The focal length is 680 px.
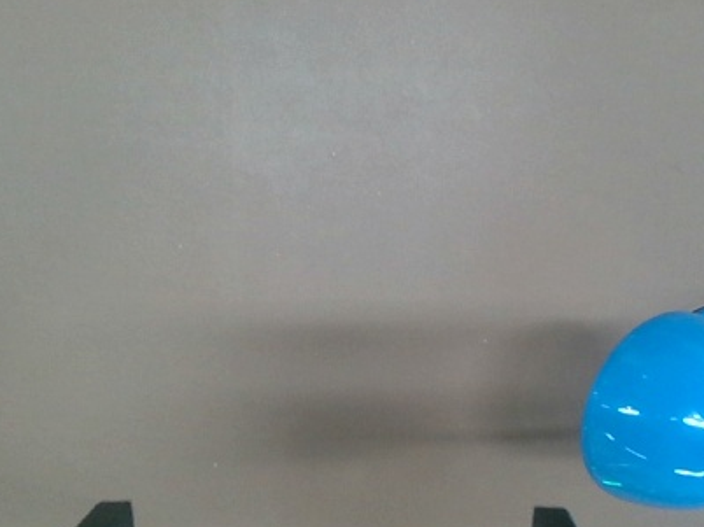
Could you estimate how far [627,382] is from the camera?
355 millimetres

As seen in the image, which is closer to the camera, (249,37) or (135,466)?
(249,37)

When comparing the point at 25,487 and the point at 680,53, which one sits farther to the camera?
the point at 25,487

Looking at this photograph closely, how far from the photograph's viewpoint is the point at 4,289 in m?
0.579

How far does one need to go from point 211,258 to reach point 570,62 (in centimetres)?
33.9

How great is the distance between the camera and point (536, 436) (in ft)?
1.919

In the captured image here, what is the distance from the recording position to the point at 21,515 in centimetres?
59.8

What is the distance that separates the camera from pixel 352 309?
1.889 ft

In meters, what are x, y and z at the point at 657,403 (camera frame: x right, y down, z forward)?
(0.160, 0.074, 0.346)

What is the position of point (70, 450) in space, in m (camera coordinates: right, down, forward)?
(-0.243, 0.162, 0.592)

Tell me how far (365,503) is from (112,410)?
23.3 centimetres

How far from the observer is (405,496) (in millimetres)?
592

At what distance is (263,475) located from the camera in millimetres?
592

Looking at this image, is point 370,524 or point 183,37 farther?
point 370,524

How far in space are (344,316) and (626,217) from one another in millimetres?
253

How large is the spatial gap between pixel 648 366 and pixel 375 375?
0.270 m

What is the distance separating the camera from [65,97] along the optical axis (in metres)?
0.562

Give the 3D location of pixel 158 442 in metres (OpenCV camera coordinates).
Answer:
(-0.167, 0.155, 0.590)

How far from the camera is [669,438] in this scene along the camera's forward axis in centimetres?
34.0

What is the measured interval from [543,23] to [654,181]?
16.1 cm

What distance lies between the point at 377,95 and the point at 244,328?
0.224m
